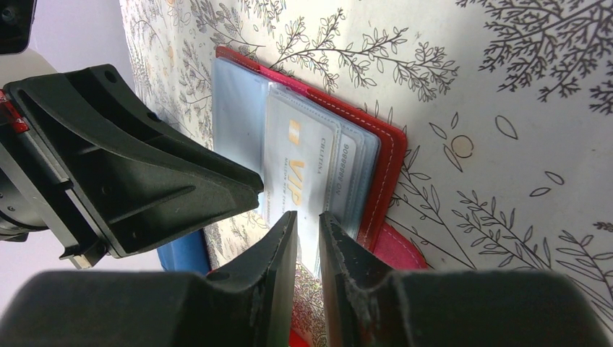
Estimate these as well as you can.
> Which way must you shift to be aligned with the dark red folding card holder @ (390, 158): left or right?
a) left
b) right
b) right
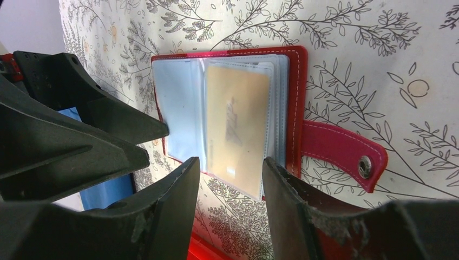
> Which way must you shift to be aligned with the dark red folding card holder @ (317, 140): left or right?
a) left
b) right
b) right
